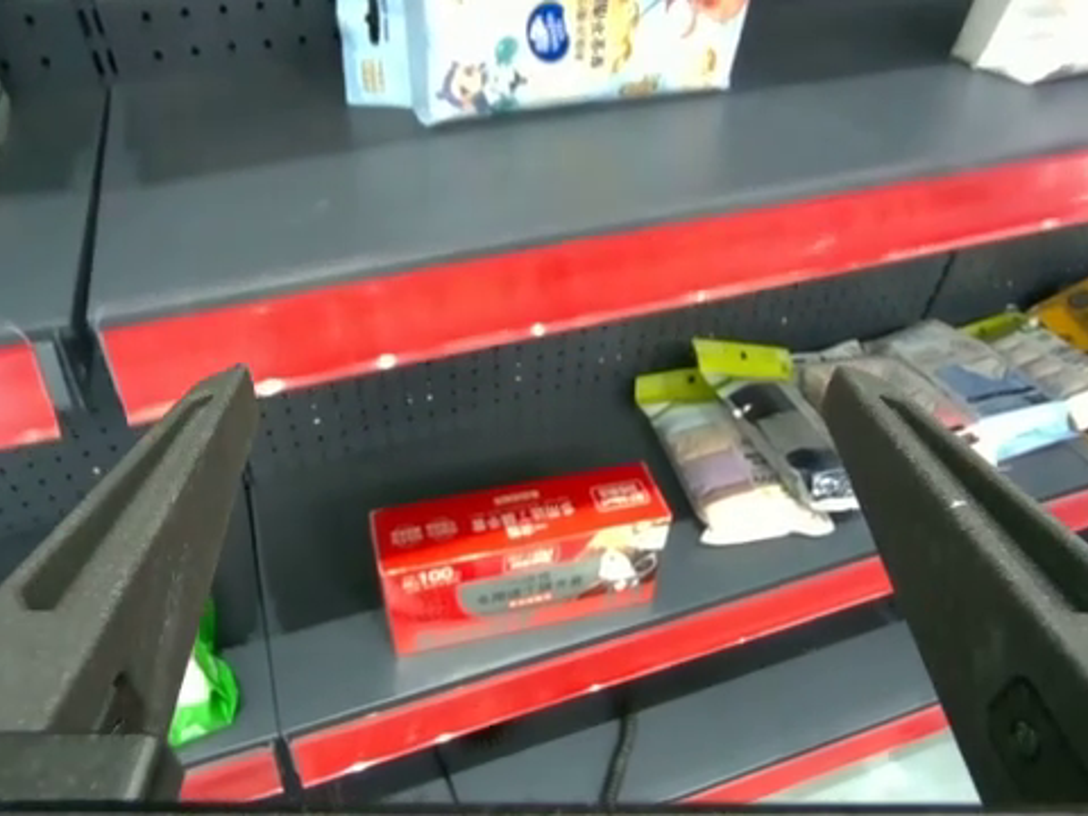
Q1. How big is the red box along its longest side?
A1. From one end to the other, the red box is roughly 23.6cm.

